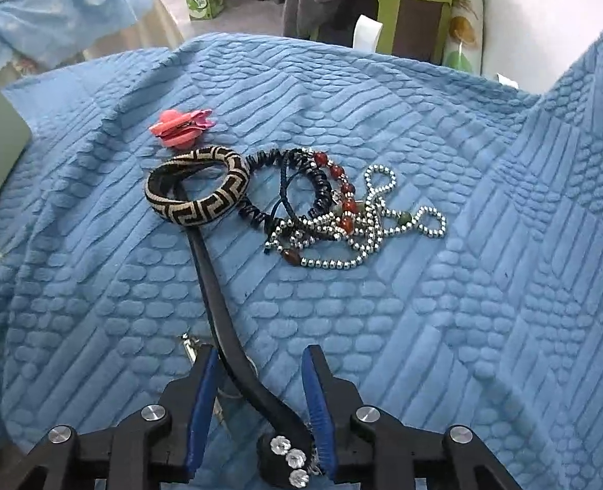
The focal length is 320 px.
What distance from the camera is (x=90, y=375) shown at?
4.51 inches

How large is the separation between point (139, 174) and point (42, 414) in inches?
5.81

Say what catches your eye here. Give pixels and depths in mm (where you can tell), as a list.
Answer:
- pink flower clip [180,128]: 166 mm
- small silver clip [190,343]
- black-and-beige patterned bangle [203,187]
- black headband [219,300]: 129 mm

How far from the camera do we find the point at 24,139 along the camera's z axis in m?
0.178

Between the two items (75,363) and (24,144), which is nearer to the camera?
(75,363)

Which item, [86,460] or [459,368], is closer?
[86,460]

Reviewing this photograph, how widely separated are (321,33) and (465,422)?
2.679 feet

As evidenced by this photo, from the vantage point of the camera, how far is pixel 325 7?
0.532 m

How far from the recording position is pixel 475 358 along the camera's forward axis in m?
0.136

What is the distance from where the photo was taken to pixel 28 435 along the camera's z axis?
9.3 cm

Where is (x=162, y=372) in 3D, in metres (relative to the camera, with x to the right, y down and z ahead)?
(-0.060, 0.056, 0.121)

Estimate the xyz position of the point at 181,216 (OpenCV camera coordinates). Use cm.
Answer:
(-5.5, -1.4, 13.9)

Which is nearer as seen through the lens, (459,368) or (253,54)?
(459,368)

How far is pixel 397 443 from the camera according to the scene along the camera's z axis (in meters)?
0.066

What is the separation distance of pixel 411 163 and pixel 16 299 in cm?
25.0

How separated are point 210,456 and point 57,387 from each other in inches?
3.33

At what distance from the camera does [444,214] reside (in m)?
0.172

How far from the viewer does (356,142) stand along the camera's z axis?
18.9 cm
